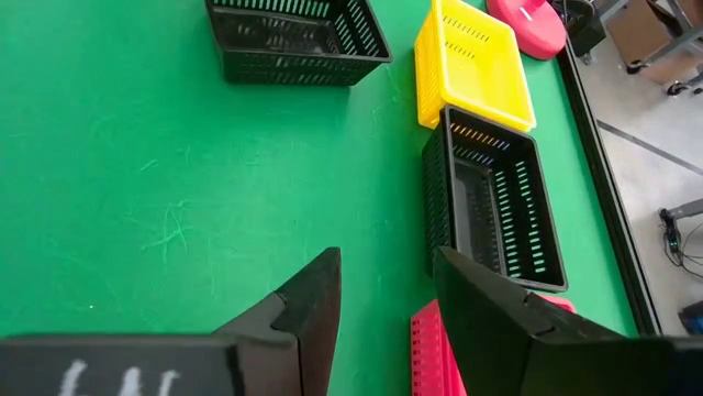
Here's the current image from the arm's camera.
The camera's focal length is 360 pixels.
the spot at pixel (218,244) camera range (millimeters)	239
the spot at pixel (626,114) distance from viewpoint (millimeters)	2496
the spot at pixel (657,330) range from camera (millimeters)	374
